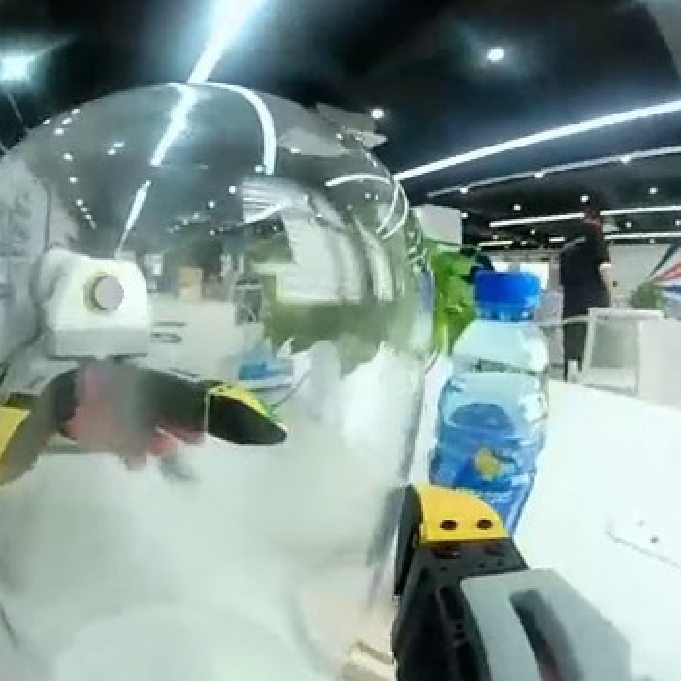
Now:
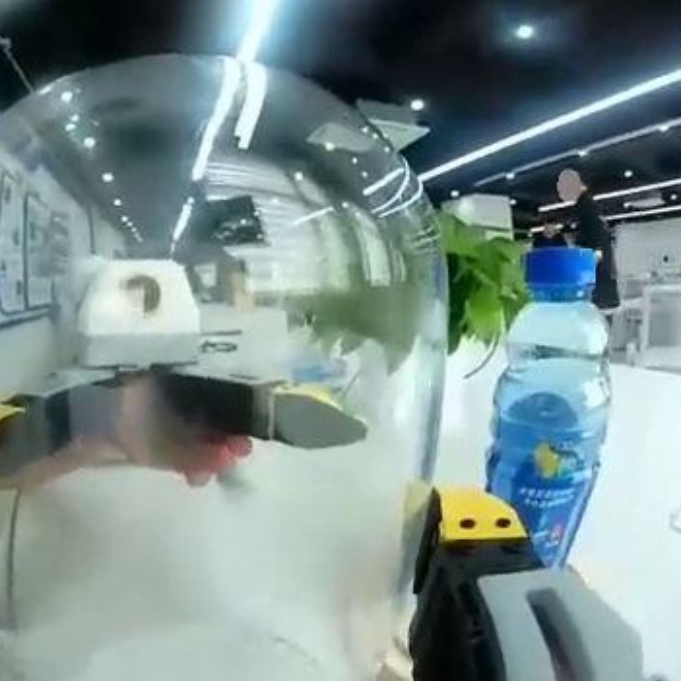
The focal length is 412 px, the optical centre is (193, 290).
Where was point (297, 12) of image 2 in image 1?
[271, 12]
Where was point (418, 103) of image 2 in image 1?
[378, 113]
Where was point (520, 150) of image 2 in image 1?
[478, 167]
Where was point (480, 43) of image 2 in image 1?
[452, 62]
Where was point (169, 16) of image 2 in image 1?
[144, 2]
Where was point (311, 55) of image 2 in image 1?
[283, 54]
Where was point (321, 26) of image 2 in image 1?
[292, 28]
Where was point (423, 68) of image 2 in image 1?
[390, 80]
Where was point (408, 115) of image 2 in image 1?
[367, 123]
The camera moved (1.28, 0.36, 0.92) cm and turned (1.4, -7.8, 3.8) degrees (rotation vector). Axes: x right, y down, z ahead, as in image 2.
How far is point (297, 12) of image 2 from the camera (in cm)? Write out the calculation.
Match in image 1: (271, 12)
Lens distortion: too large to triangulate
Depth by eye ≈ 226.3 cm
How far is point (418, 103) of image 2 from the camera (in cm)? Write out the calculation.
Match in image 1: (378, 113)
Lens distortion: too large to triangulate
Depth by eye ≈ 312.7 cm
